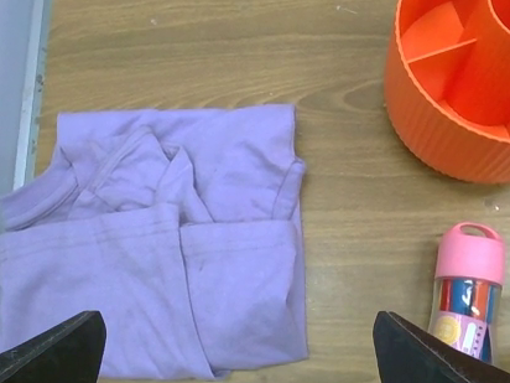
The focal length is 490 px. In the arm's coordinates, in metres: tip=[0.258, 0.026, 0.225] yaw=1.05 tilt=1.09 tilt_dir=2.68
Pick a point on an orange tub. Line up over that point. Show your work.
Orange tub: pixel (484, 25)
Where the gripper would land: (281, 345)
Gap right in the picture ≈ 0.120 m
Gap up in the picture ≈ 0.167 m
Picture right, in the arm's axes = (cos(yaw), sin(yaw)) = (cos(1.05), sin(1.05)) = (0.498, 0.867)
Picture up, in the arm's axes = (-sin(yaw), cos(yaw)) = (-0.867, 0.498)
Move = gap right * picture right + gap up * picture up = 0.120 * (0.498, 0.867) + 0.167 * (-0.867, 0.498) = (-0.085, 0.187) m
Target = tip + move = (0.258, 0.026) + (-0.085, 0.187) = (0.173, 0.213) m
Length of the move = sqrt((-0.085)^2 + 0.187^2) = 0.205 m
Lined up before moving (within 0.02 m)? 0.205 >= 0.02, so no
